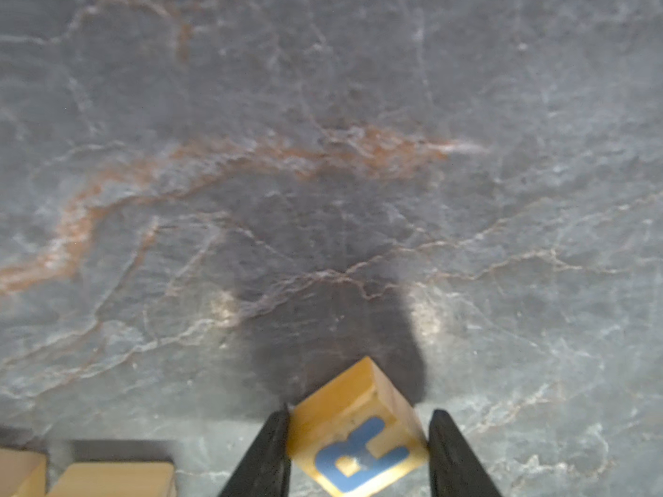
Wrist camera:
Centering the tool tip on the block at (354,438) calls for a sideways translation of 0.1 cm to the right.
